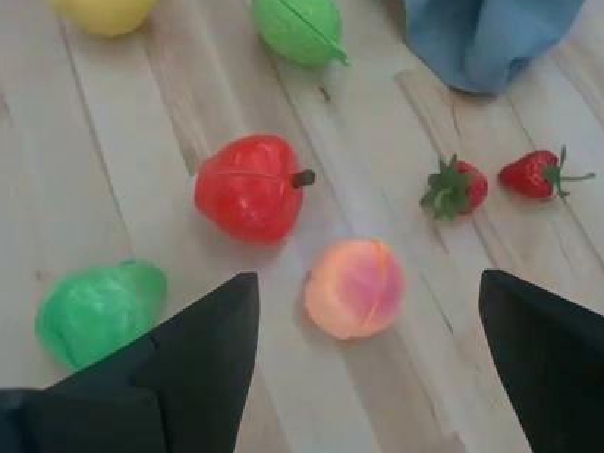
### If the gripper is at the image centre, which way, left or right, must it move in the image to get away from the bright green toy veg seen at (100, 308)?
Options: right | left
right

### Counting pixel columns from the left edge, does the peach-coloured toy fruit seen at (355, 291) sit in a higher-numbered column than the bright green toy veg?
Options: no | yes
yes

